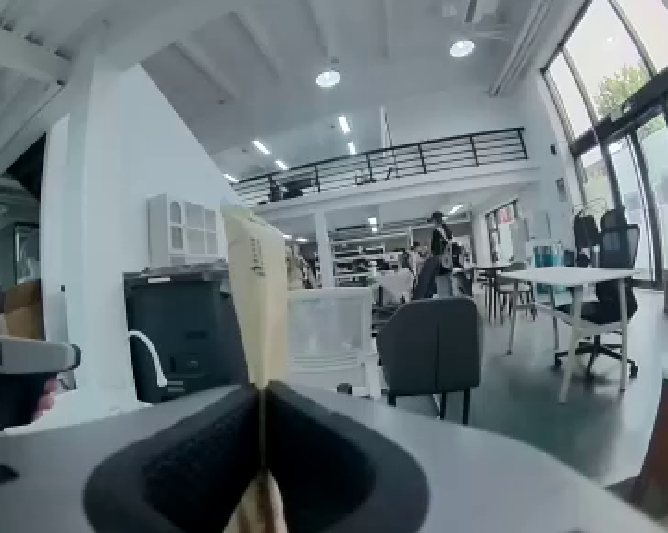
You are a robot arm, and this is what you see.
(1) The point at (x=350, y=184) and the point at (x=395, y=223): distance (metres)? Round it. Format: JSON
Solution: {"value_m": 1.5}
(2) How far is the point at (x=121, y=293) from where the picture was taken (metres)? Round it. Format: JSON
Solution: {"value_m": 1.2}
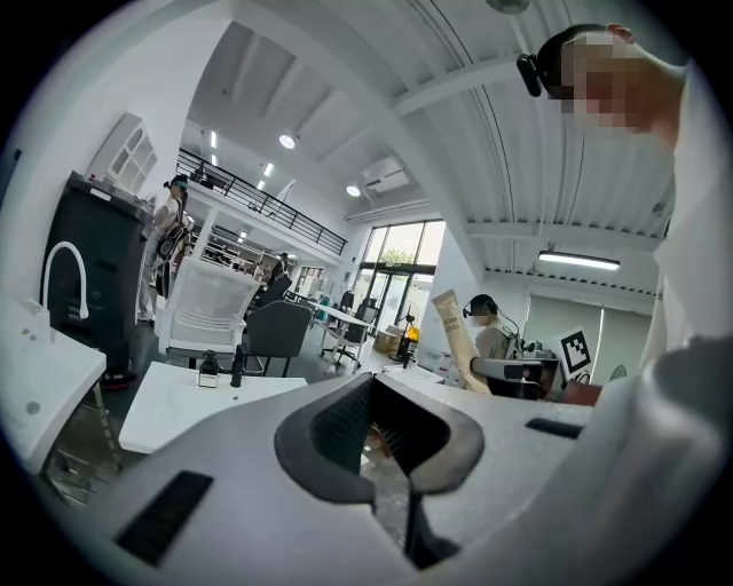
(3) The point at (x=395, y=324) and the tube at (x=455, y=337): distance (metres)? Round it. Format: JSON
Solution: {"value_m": 4.8}
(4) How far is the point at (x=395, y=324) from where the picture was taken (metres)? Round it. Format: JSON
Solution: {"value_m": 4.9}
